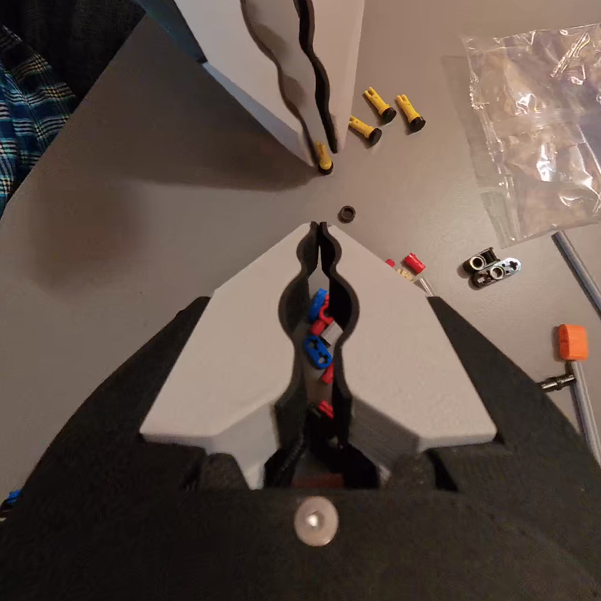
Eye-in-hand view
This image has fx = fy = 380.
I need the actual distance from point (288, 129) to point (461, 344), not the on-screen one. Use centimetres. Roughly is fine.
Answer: 12 cm
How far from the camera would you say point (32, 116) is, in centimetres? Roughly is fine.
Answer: 24 cm
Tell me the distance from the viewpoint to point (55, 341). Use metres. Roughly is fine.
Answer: 0.18 m
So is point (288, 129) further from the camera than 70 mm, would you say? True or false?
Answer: True
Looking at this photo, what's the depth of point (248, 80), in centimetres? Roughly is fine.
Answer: 13 cm
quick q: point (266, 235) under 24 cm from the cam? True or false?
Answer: True
